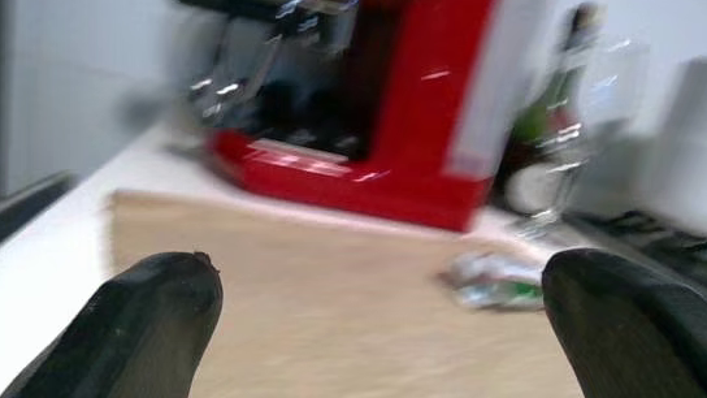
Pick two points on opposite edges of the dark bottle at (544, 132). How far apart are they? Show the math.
True span ~ 23.6 cm
Edges: (514, 211), (594, 4)
Span in the image = sqrt((594 - 514)**2 + (211 - 4)**2) = 222 px
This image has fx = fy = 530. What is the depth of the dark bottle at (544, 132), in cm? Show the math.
Depth = focal length * true span / span in the image = 530 * 23.6 / 222 = 56.3 cm
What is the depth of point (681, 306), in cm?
7.0
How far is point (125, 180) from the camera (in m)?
0.388
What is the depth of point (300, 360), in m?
0.209
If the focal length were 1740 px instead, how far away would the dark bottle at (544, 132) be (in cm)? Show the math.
Depth = focal length * true span / span in the image = 1740 * 23.6 / 222 = 185.0 cm
